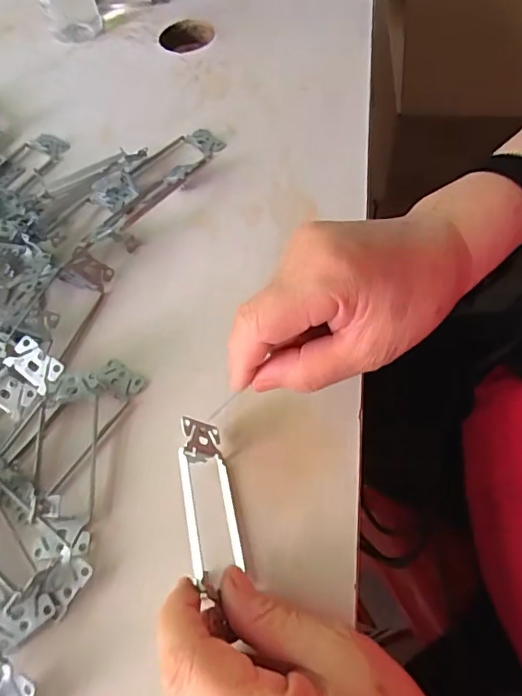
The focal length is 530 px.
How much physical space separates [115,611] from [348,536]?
126 mm

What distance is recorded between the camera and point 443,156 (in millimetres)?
941

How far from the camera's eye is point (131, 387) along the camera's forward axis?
34.9cm

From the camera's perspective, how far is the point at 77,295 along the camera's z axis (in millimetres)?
383

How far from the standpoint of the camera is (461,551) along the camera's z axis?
470 mm

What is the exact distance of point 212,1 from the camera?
54.5 centimetres

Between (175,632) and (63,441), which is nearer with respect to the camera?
(175,632)

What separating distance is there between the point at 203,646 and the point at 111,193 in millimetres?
336

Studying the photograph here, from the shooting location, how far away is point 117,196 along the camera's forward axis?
0.425 m

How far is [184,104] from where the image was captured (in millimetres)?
475

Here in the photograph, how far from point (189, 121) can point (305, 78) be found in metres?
0.114

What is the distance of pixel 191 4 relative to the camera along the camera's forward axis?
1.791 ft

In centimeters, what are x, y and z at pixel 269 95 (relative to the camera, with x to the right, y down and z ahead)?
(0.8, -23.2, 46.5)

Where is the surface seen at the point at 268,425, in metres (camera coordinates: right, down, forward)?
(0.004, 0.044, 0.324)

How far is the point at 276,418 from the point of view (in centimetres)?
32.4

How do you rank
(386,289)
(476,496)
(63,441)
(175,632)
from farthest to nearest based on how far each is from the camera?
(476,496) > (63,441) > (386,289) > (175,632)

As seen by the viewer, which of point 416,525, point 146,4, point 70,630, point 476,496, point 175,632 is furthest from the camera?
point 146,4

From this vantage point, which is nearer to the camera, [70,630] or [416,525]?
[70,630]

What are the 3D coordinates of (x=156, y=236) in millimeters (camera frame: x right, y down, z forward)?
(-81, -88, 404)

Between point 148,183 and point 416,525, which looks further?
point 416,525

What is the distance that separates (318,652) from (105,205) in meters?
0.331

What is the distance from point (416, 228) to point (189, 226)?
0.182 metres

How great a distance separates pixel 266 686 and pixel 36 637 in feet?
0.452
